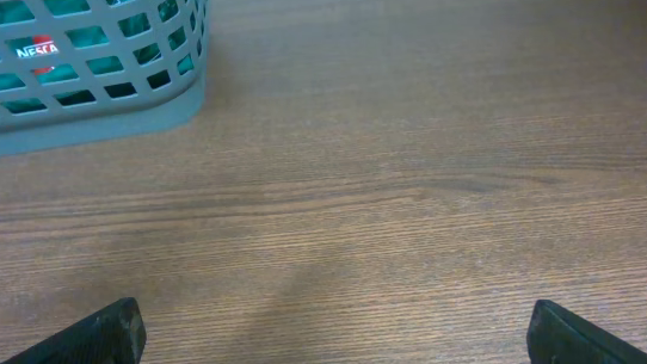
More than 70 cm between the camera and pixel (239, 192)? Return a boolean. False
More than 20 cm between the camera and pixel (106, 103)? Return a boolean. True
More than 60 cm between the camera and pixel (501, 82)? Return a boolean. False
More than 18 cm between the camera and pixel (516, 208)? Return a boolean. True
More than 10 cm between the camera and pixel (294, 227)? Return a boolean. True
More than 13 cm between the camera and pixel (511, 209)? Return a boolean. True
